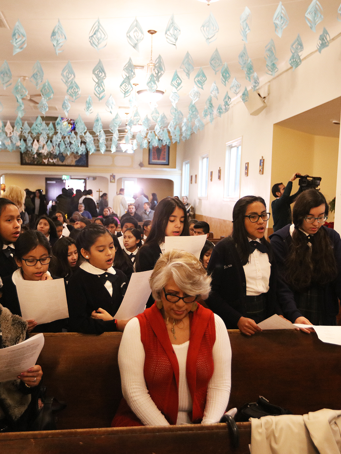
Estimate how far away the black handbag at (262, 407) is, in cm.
171.9
